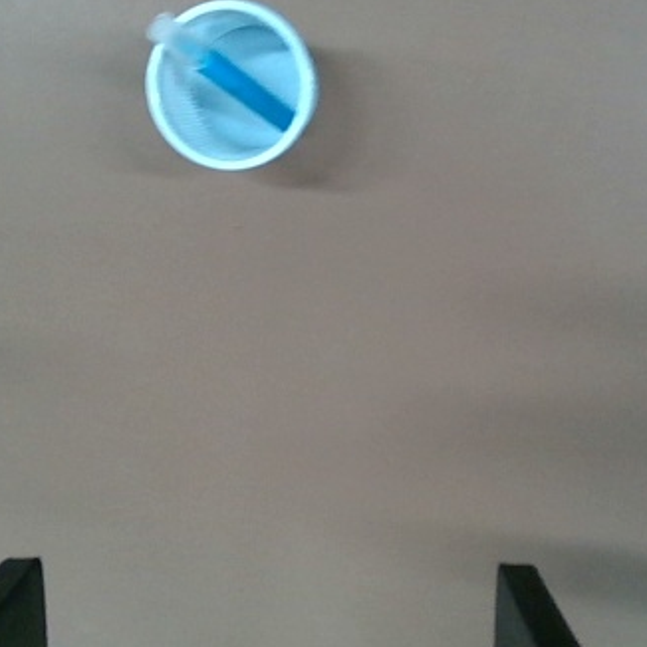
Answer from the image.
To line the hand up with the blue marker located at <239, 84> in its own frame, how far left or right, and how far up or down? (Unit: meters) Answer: 0.039 meters to the left, 0.154 meters up
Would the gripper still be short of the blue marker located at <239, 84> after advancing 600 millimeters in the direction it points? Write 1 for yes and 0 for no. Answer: 0
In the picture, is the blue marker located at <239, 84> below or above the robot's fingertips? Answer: above
